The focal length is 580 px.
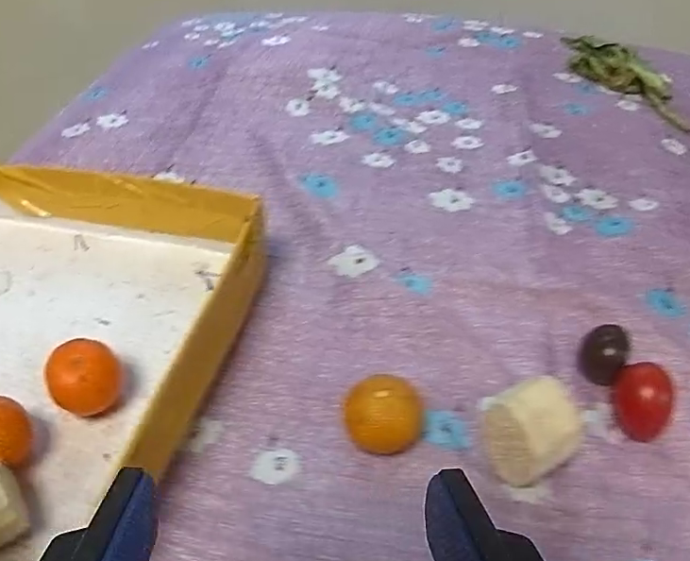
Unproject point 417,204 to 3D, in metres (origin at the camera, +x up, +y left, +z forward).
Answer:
(0.046, -0.044, 0.350)

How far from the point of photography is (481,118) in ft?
1.425

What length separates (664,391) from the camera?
0.215 meters

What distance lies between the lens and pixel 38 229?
33.5 cm

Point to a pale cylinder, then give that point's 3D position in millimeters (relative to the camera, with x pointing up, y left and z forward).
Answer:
[532,431], at (-54, -70, 200)

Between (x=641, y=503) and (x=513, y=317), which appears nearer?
(x=641, y=503)

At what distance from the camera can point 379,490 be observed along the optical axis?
21.6cm

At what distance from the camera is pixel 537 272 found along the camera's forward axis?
0.302m

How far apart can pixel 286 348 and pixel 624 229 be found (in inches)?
8.64

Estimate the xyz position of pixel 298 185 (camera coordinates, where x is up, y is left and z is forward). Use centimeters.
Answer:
(6.1, 2.9, 36.8)

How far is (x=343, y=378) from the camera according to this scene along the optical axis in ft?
0.842

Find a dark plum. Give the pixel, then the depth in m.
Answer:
(602, 353), 0.240 m

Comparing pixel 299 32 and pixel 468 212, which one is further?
pixel 299 32

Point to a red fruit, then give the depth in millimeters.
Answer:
(643,399), 216 millimeters

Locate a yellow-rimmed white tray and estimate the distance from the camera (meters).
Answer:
(102, 190), 0.313 meters

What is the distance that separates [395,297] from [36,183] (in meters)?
0.228

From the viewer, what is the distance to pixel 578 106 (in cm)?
45.5

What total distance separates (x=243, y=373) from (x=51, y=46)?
57.45 inches

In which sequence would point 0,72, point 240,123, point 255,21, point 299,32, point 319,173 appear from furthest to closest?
point 0,72
point 255,21
point 299,32
point 240,123
point 319,173

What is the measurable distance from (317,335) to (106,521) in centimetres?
19.1

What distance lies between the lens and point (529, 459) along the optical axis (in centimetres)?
20.0
